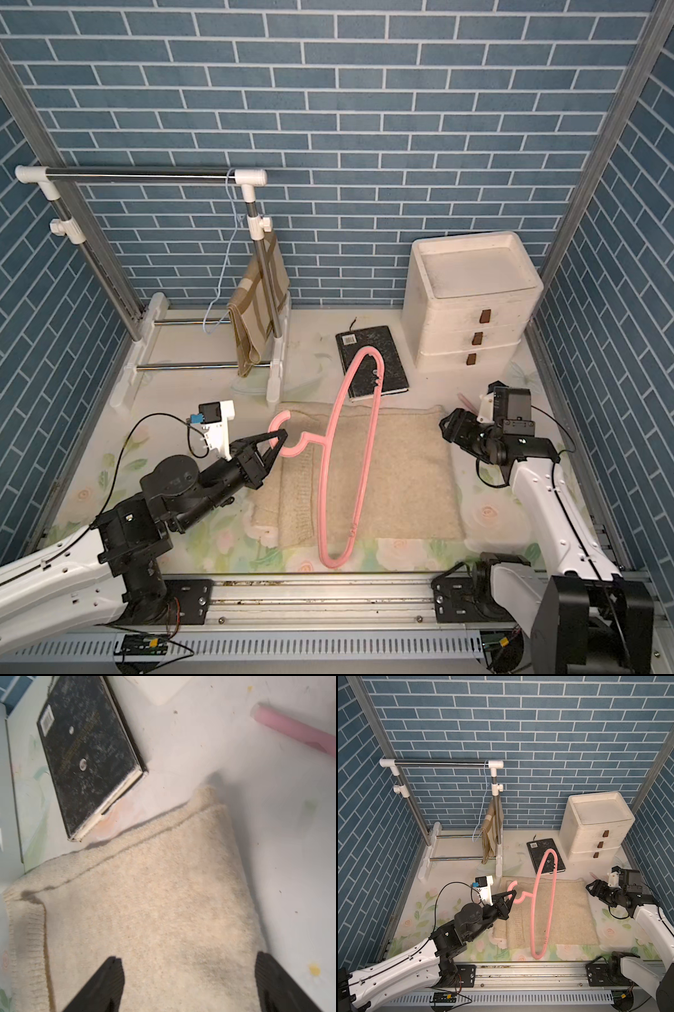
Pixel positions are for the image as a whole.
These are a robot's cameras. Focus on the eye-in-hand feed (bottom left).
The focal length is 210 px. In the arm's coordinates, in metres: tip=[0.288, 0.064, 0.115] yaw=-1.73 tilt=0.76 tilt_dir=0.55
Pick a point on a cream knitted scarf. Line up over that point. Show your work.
Cream knitted scarf: pixel (156, 891)
Going straight down, the gripper lands at: (241, 919)
Offset right in the picture ≈ -0.089 m
Offset up in the picture ≈ 0.013 m
Picture right, in the arm's axes = (cos(yaw), sin(yaw)) = (cos(-1.73), sin(-1.73)) = (-0.159, -0.987)
Picture up, in the arm's axes = (-sin(yaw), cos(yaw)) = (0.987, -0.159)
Move = offset right · picture right + offset up · picture up = -0.089 · (-0.159, -0.987) + 0.013 · (0.987, -0.159) = (0.027, 0.086) m
Target = tip + move = (0.288, 0.064) + (0.027, 0.086) = (0.315, 0.150) m
Distance to move = √(0.027² + 0.086²) = 0.090 m
Lined up already (within 0.02 m)? 0.090 ≥ 0.02, so no
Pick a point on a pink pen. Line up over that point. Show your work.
Pink pen: pixel (316, 734)
Going straight down, the gripper lands at: (241, 919)
Offset right in the picture ≈ 0.055 m
Offset up in the picture ≈ 0.132 m
Picture right, in the arm's axes = (cos(yaw), sin(yaw)) = (cos(-1.73), sin(-1.73)) = (-0.159, -0.987)
Picture up, in the arm's axes = (-sin(yaw), cos(yaw)) = (0.987, -0.159)
Move = offset right · picture right + offset up · picture up = 0.055 · (-0.159, -0.987) + 0.132 · (0.987, -0.159) = (0.122, -0.075) m
Target = tip + move = (0.288, 0.064) + (0.122, -0.075) = (0.410, -0.011) m
Distance to move = √(0.122² + (-0.075)²) = 0.143 m
Lined up already (within 0.02 m)? 0.143 ≥ 0.02, so no
